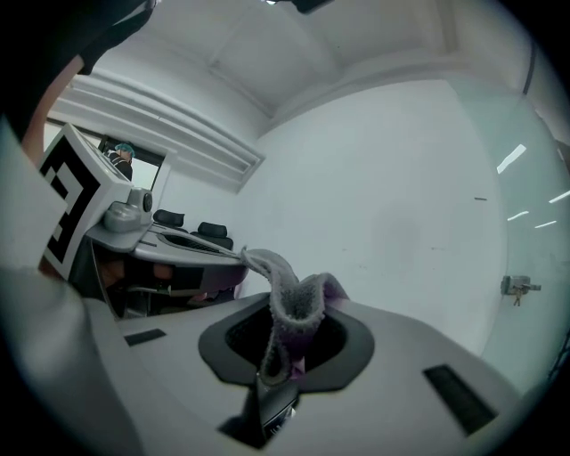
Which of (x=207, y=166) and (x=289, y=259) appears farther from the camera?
(x=207, y=166)

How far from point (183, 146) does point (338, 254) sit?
194.4cm

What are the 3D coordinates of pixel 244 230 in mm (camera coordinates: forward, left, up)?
(1494, 496, -45)

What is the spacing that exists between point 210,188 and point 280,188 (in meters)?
0.97

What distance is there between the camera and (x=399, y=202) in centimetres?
60.1

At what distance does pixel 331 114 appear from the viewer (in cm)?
101.1

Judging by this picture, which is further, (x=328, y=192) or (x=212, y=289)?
(x=328, y=192)

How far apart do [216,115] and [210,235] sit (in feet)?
4.86

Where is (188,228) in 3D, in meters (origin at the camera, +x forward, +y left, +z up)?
(1.344, 1.144, -0.025)

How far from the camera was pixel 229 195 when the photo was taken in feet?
5.63

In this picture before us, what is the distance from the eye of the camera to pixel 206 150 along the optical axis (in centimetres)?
140.4

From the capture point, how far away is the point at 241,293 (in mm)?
1305

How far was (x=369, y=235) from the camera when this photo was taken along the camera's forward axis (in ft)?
2.24

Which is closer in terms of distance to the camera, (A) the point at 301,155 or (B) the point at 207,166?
(A) the point at 301,155

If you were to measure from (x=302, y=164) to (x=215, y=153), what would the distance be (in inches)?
47.00

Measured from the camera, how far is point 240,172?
1781mm

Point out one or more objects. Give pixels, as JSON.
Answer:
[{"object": "cloth", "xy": [297, 307]}]

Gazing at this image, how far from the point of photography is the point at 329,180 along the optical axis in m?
0.92
